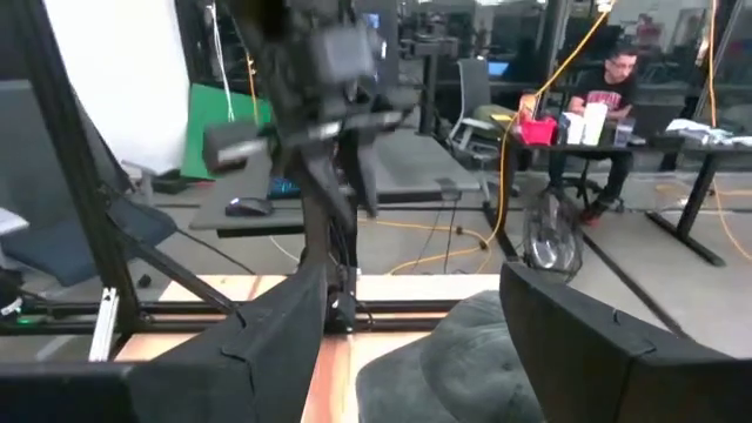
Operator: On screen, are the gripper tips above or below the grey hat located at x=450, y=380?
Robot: above
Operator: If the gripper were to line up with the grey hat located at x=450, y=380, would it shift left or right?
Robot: right
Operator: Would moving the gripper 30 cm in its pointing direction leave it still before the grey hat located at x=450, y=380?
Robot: no
